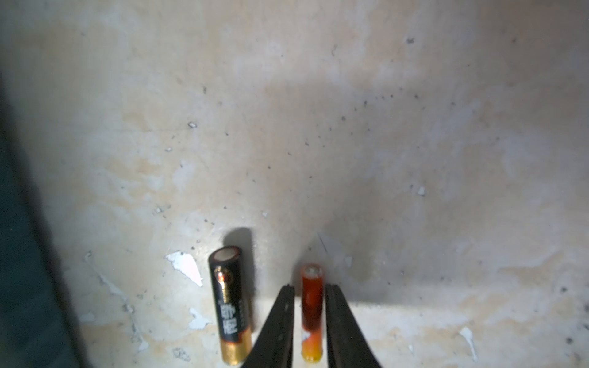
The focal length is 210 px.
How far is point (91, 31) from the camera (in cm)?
8.0
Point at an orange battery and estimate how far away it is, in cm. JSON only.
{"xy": [312, 306], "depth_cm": 8.9}
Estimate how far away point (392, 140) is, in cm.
8.5
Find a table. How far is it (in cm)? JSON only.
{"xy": [414, 159], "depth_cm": 8.6}
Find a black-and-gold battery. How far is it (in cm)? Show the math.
Position in the image: (230, 303)
Edges: (215, 307), (245, 304)
Span in pixels = √((245 − 215)² + (307 − 304)²) = 30 px
True span ≈ 1.2 cm
Depth = focal length × true span ÷ span in pixels = 210 × 1.2 ÷ 30 = 8.4 cm
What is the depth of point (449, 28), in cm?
7.6
